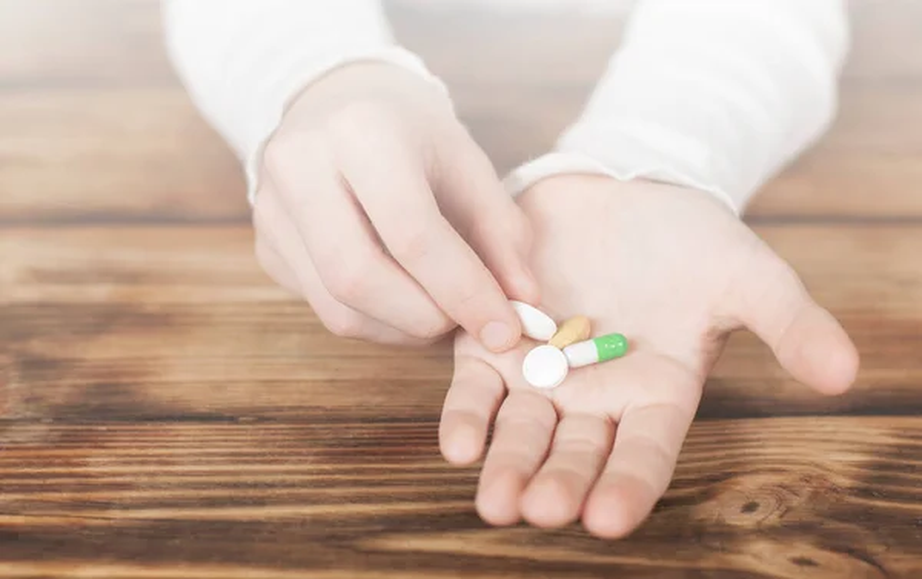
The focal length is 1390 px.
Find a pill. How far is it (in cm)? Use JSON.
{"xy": [596, 350], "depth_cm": 40.5}
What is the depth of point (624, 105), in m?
0.511
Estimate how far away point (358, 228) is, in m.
0.409
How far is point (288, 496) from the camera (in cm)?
39.1
